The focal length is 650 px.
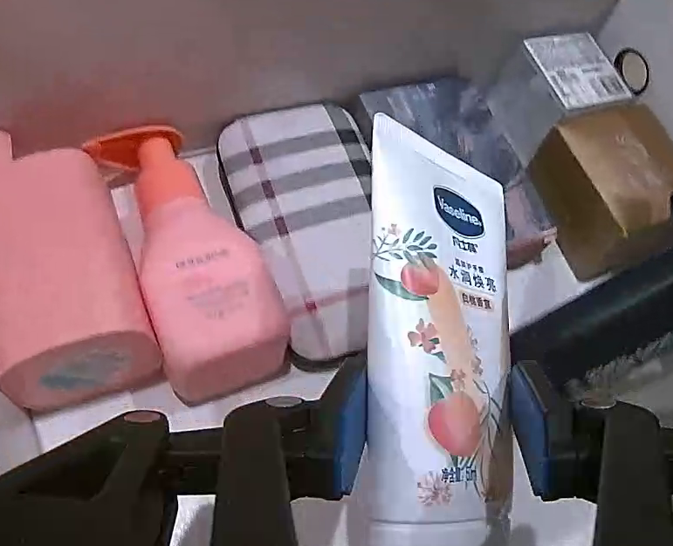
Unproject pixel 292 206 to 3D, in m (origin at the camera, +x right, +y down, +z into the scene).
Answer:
(-0.016, -0.024, 0.241)

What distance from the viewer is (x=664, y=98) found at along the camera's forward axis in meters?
0.258

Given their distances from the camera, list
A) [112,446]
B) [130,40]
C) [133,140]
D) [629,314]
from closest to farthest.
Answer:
[112,446] → [629,314] → [130,40] → [133,140]

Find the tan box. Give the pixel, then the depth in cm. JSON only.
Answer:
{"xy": [607, 184], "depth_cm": 24.3}

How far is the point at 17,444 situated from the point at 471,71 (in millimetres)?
237

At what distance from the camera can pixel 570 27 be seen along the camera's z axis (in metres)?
0.273

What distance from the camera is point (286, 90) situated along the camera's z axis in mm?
252

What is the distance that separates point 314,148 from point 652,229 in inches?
5.47

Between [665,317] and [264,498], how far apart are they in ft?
0.444

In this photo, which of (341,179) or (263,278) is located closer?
(263,278)

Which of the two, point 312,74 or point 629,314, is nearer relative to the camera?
point 629,314

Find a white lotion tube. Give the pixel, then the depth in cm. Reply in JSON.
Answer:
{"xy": [436, 328], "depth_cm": 13.9}

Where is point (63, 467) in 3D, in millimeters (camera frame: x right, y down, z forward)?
(-38, 27, 81)

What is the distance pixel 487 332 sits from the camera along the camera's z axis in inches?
5.82

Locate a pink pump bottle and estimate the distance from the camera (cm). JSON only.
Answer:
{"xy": [200, 275], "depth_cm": 20.3}

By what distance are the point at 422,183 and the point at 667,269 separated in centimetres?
7.6

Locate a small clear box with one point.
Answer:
(567, 65)

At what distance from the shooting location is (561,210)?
264 mm

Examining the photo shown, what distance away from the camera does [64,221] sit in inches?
7.53

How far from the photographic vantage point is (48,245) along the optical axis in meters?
0.185

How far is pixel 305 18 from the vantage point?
0.721ft
